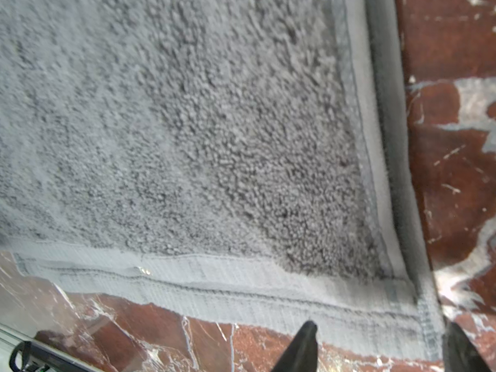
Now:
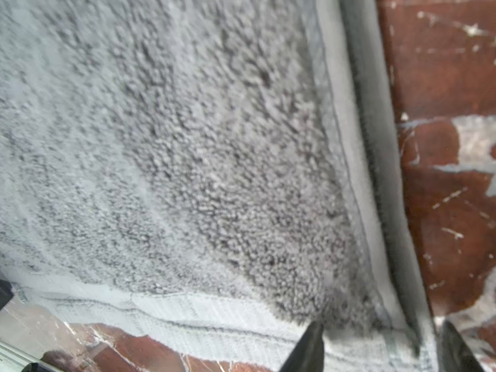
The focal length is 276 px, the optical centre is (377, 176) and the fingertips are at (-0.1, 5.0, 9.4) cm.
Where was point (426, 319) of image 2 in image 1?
[426, 273]
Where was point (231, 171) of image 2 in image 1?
[253, 125]
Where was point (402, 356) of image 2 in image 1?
[402, 303]
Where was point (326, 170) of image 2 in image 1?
[342, 121]
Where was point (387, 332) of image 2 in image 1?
[388, 280]
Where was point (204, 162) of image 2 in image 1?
[228, 117]
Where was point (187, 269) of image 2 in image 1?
[200, 228]
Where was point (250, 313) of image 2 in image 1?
[258, 272]
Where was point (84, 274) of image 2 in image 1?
[95, 238]
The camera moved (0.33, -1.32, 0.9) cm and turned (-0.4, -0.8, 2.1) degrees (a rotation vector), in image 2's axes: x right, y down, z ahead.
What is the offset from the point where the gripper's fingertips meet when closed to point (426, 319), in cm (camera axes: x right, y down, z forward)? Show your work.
Match in image 1: (426, 273)
Lens distortion: small
With the camera's turn undone = (426, 273) rotated by (0.4, 0.8, -2.1) degrees = (433, 269)
Disparity in y = 269 − 319 = -50 px
Pixels from centre = 269 − 176 = 93 px
Depth = (focal length × move down − pixels from centre × move ahead) / disparity = (276 × (-1.32) − 93 × 0.9) / (-50) = (-364.32 − 83.7) / (-50) = -448.02 / (-50) = 9.0 cm
Right of the camera ≈ 1.6 cm
Down from the camera ≈ 4.3 cm
Offset = (right, down, depth) − fingertips = (1.6, 4.3, 9.0) − (-0.1, 5.0, 9.4) = (1.7, -0.7, -0.4) cm
Is that point where the fingertips would close? yes
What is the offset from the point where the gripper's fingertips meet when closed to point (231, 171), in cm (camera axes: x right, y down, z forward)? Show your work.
Match in image 1: (253, 125)
Lens distortion: small
With the camera's turn undone = (253, 125) rotated by (0.4, 0.8, -2.1) degrees = (256, 128)
Disparity in y = 128 − 171 = -43 px
Pixels from centre = 128 − 176 = -48 px
Depth = (focal length × move down − pixels from centre × move ahead) / disparity = (276 × (-1.32) − (-48) × 0.9) / (-43) = (-364.32 − (-43.2)) / (-43) = -321.12 / (-43) = 7.5 cm
Right of the camera = (x − centre x) × depth / focal length = (231 − 377) × 7.5 / 276 = -4.0 cm
Down from the camera = (y − centre y) × depth / focal length = (171 − 176) × 7.5 / 276 = -0.1 cm
Offset = (right, down, depth) − fingertips = (-4.0, -0.1, 7.5) − (-0.1, 5.0, 9.4) = (-3.9, -5.1, -1.9) cm
Is that point where the fingertips would close? no
